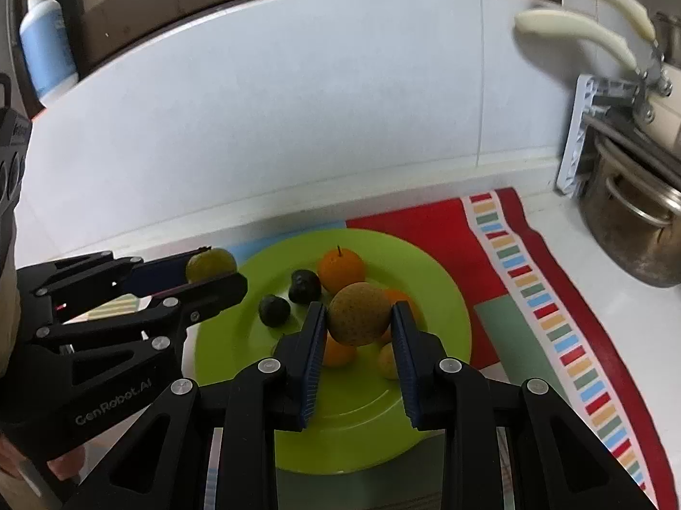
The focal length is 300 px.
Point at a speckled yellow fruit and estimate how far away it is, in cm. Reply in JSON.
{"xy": [358, 319], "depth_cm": 11.0}
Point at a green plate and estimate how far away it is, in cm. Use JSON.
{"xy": [360, 427], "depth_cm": 16.0}
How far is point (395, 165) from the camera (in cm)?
29.7
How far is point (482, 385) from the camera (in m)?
0.066
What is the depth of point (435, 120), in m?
0.272
